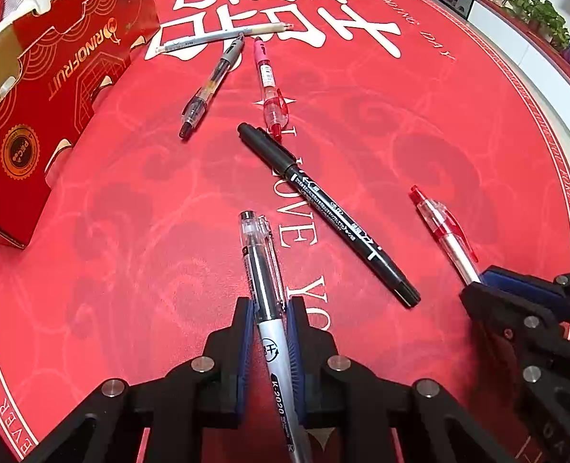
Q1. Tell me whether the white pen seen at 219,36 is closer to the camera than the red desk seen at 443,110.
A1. no

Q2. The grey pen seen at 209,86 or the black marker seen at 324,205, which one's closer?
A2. the black marker

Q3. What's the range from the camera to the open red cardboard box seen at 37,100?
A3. 12.4 cm

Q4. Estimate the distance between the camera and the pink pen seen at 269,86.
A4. 18.6 cm

